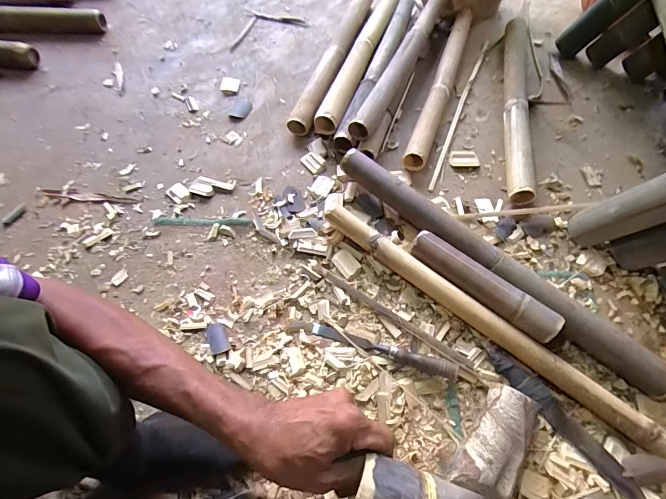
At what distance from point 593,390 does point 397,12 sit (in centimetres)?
102.3

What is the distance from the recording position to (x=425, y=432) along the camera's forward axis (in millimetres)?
527

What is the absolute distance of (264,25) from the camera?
103.9 cm

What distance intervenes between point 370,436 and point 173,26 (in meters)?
1.20

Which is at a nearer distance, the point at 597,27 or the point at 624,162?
the point at 624,162

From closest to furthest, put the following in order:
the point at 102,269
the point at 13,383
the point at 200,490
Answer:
the point at 13,383 < the point at 200,490 < the point at 102,269

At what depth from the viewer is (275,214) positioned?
0.72 meters

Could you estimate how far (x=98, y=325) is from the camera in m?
0.31

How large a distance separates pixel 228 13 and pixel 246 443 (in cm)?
123.5

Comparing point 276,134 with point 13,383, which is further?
point 276,134

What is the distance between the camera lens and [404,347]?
22.90 inches

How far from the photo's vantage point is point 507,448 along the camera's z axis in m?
0.47

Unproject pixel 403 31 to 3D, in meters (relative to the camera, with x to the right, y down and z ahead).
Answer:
(0.193, -0.604, 0.967)

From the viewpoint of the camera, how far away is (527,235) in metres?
0.69

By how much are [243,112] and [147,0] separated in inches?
22.67

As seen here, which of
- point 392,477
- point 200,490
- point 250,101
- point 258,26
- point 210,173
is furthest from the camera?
point 258,26

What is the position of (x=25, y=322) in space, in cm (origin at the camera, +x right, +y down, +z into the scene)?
(-19.2, 4.6, 21.5)

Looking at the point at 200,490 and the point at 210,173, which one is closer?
the point at 200,490

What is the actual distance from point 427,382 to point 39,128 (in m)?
1.04

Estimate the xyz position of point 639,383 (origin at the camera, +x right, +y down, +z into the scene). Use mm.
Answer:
(472, 206, 536)

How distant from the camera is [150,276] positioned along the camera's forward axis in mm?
655

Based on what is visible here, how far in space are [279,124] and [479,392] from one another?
70.8 centimetres

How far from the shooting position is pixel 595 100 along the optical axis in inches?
34.96
